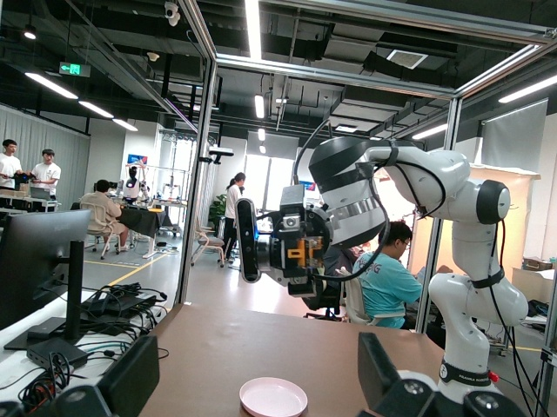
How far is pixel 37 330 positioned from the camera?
1.025m

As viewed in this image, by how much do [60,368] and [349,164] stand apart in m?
0.863

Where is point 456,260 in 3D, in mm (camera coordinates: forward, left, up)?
(859, -449, -122)

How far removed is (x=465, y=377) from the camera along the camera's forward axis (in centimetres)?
91.9

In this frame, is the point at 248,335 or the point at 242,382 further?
the point at 248,335

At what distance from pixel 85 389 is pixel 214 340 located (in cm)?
121.2

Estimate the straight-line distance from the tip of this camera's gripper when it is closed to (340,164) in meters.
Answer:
0.383

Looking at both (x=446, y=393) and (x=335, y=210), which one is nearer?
(x=335, y=210)

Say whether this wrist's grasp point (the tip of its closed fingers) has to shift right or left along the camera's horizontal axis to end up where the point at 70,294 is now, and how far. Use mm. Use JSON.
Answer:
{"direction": "left", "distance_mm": 647}

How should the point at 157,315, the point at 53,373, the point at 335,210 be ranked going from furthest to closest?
the point at 157,315, the point at 53,373, the point at 335,210

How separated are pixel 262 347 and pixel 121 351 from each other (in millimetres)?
471

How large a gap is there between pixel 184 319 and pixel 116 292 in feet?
0.982

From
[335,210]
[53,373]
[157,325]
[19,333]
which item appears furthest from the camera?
[157,325]

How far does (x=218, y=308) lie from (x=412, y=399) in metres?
1.567

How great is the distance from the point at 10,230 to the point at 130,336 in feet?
1.745

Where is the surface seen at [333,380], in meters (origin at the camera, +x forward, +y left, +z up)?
(1.058, -0.165, -0.533)

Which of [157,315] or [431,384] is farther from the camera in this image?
[157,315]

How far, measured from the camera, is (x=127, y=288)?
143.6 cm

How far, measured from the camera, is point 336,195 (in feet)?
1.674

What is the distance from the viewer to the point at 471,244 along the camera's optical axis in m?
0.799

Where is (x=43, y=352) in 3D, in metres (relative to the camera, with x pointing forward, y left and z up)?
(0.919, 0.655, -0.385)

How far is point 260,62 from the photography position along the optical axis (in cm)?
157.2

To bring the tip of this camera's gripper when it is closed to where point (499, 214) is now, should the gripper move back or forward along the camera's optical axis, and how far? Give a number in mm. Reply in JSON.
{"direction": "forward", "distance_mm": 481}

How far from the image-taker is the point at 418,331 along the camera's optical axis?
157.7 cm

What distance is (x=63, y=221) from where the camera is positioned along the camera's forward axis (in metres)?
1.046

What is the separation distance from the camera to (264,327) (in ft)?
4.717

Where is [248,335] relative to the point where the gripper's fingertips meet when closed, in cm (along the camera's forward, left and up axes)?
(115.2, 11.8, -42.1)
